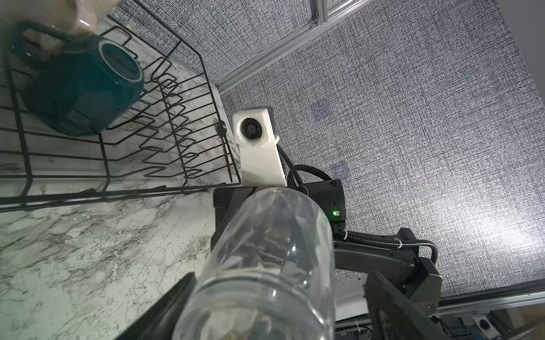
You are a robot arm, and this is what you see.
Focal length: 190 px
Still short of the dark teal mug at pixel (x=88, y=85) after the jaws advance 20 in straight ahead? Nope
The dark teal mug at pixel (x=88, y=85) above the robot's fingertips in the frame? Yep
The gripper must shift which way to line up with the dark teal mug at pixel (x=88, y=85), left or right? Left
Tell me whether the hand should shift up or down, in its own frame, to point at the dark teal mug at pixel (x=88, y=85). Up
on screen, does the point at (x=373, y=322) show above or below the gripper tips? Below
